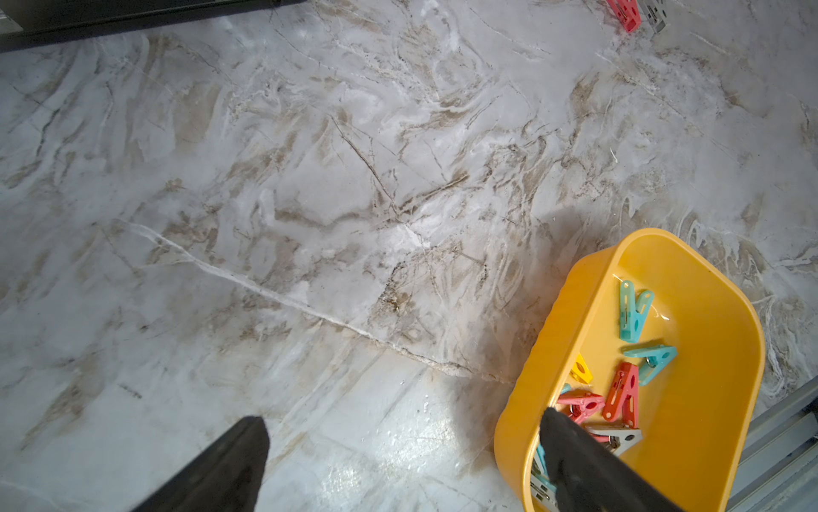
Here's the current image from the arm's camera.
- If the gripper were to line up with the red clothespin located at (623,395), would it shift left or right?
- The red clothespin located at (623,395) lies to the gripper's right.
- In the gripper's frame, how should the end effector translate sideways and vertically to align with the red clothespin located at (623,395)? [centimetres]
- The sideways and vertical offset from the gripper's axis to the red clothespin located at (623,395) is 21 centimeters right and 14 centimeters down.
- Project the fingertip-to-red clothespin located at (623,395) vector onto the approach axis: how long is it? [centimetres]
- Moving straight along its axis, the tool tip reaches the level of the red clothespin located at (623,395) after 13 centimeters.
